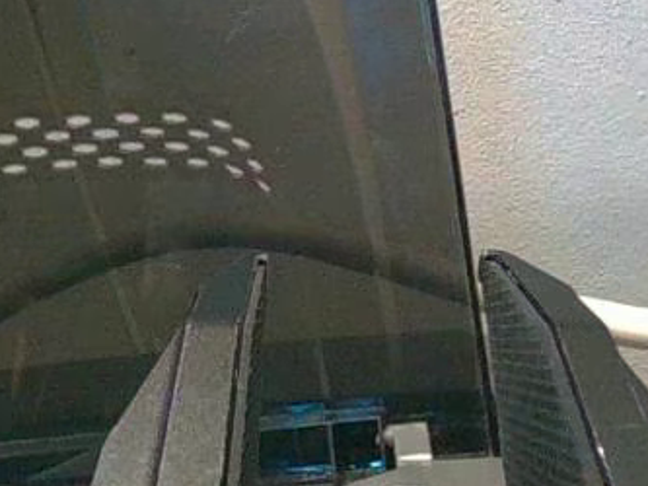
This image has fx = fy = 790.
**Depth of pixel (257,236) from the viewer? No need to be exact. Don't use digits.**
fourteen inches

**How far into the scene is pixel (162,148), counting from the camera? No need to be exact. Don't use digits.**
fourteen inches

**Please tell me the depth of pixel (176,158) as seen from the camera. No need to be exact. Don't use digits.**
fourteen inches

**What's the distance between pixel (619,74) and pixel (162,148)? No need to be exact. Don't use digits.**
thirteen inches

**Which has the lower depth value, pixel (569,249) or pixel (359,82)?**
pixel (359,82)

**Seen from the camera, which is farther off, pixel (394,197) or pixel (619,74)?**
pixel (619,74)

